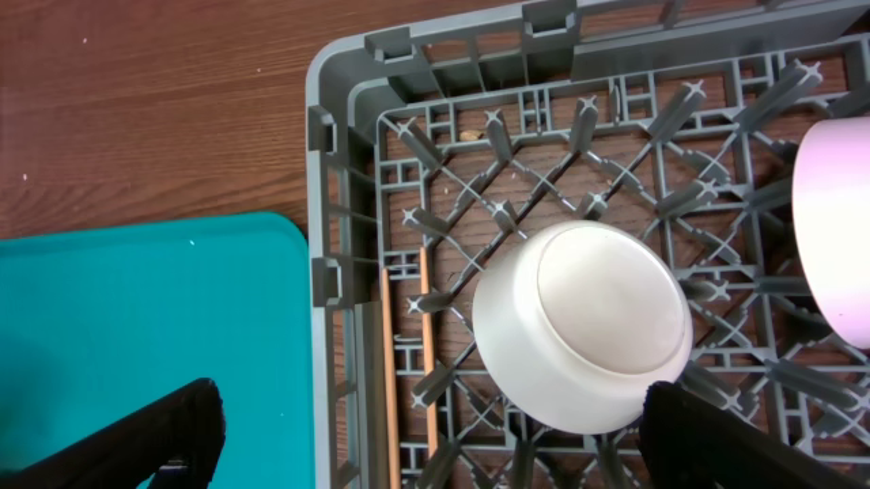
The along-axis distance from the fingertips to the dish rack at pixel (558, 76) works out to 266 mm.
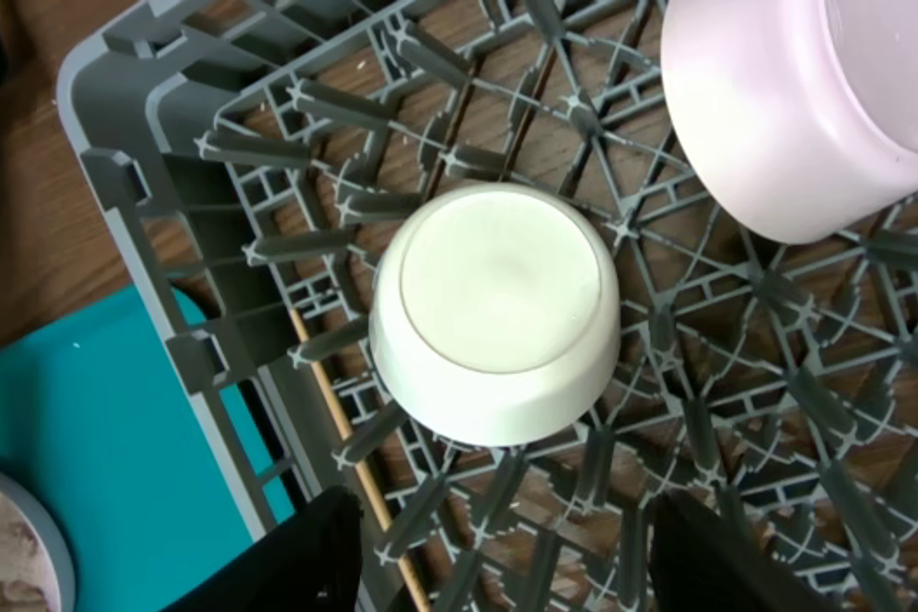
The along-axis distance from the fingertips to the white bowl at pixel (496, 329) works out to 124 mm.
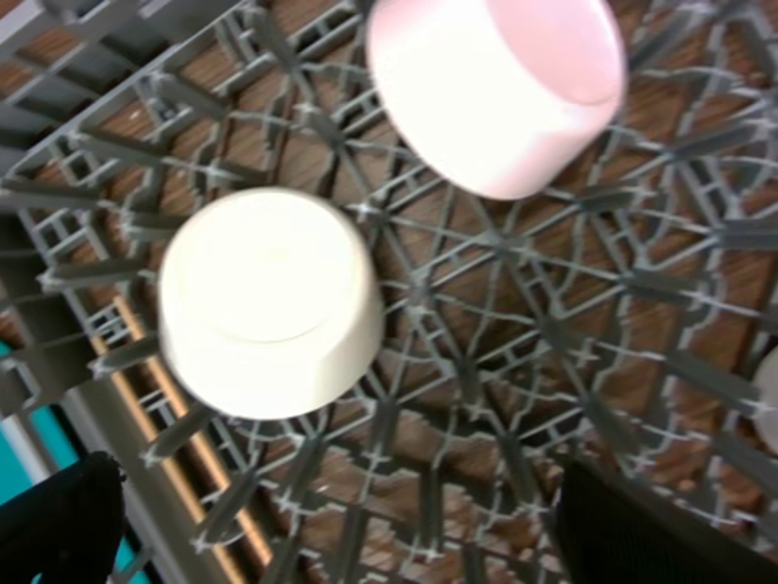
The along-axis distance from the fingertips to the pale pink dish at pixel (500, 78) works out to 135 mm.
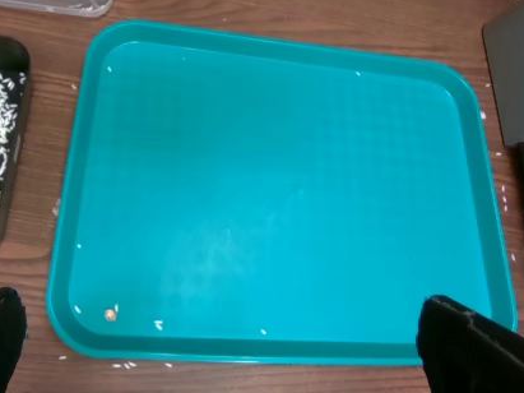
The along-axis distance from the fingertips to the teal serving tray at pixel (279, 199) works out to 262 mm.
